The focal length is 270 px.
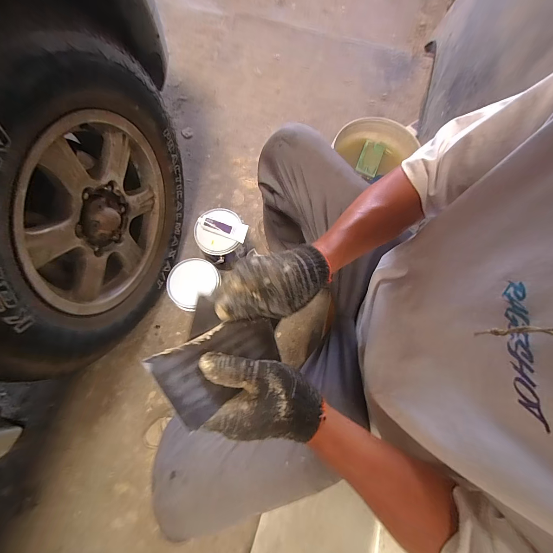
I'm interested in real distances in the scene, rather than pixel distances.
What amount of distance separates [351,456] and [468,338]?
0.16 metres

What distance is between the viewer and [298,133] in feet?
1.61

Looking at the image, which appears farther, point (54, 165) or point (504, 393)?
point (54, 165)

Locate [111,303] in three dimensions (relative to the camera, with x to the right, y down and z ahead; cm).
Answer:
(-40.7, 6.7, 67.1)

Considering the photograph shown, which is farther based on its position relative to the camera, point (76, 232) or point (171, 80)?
point (171, 80)

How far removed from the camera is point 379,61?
47.80 inches

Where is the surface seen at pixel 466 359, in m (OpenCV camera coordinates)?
(0.178, 0.078, 0.257)

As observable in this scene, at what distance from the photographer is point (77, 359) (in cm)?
58.1

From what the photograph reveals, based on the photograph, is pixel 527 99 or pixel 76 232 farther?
pixel 76 232

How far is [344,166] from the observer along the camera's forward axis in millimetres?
501

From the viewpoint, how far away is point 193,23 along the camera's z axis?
130.5 centimetres

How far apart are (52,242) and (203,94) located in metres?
1.01

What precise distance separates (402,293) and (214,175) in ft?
2.96

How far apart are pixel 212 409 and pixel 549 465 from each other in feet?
0.79

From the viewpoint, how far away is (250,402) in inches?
9.47

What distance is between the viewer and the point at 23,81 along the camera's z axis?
364 millimetres

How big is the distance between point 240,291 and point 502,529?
0.29 m

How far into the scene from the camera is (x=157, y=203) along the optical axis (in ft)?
2.59

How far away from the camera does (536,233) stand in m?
0.22

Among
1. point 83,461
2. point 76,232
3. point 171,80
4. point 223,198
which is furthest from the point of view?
point 171,80

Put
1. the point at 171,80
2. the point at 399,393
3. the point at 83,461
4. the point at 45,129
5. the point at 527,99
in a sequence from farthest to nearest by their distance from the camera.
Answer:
the point at 171,80, the point at 83,461, the point at 45,129, the point at 399,393, the point at 527,99

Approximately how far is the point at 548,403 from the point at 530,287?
8.3cm

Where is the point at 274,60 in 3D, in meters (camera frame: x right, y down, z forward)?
(-0.012, -1.007, 1.285)
